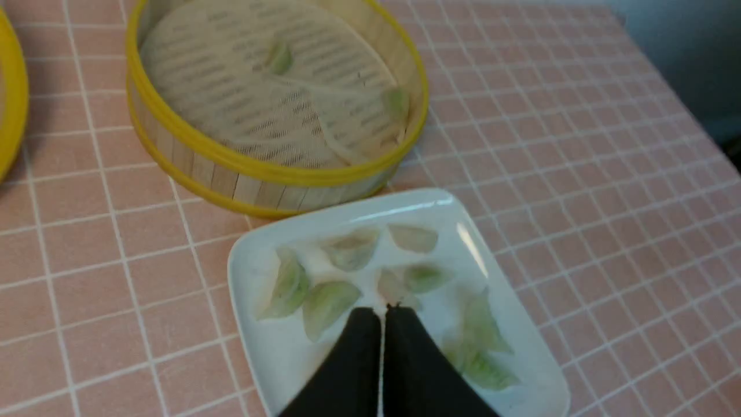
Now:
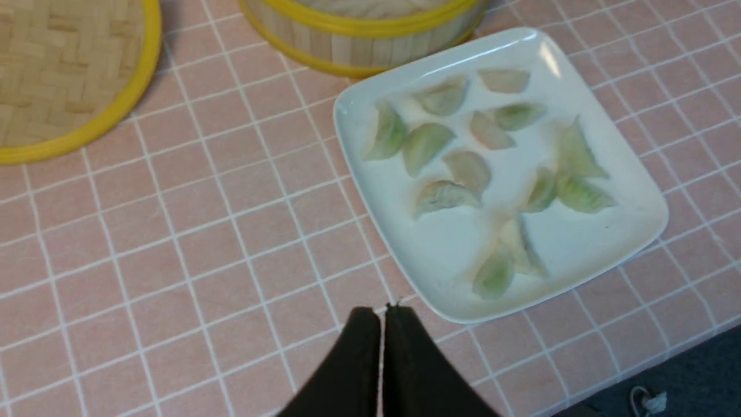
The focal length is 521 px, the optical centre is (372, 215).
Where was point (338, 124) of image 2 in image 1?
[232, 274]
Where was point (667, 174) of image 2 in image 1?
[563, 350]
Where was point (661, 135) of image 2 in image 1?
[555, 307]
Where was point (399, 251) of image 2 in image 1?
out of view
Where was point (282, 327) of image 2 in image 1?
out of view
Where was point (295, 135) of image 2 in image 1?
[175, 280]
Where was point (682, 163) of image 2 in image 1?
[575, 339]
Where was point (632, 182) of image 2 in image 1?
[534, 360]
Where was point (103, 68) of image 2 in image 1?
out of view
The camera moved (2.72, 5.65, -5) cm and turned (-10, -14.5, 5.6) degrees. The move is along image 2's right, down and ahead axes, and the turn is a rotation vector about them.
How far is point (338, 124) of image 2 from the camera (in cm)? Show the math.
Match in image 1: (232, 274)
Lens distortion: small
Corrected for the turn = (232, 274) rotated by (10, 14.5, -5.6) degrees = (369, 189)
Shift in y = 189 - 124 = 65 px
Pixels from centre = 189 - 215 = -26 px
Depth = (focal length * move down - pixels from centre * move ahead) / shift = (521 * 5.65 - (-26) * (-5)) / 65 = (2943.65 - 130) / 65 = 2813.65 / 65 = 43.3 cm
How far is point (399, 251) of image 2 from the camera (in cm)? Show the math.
Match in image 1: out of view, so can't triangulate
Estimated depth ≈ 41.8 cm
